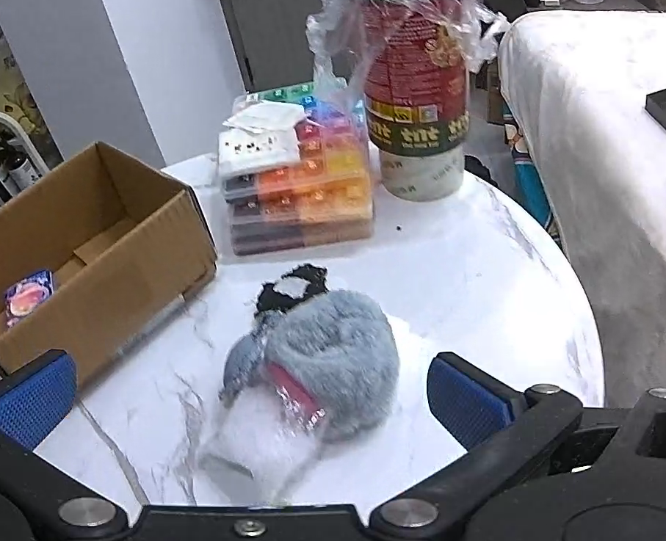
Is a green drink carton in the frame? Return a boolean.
False
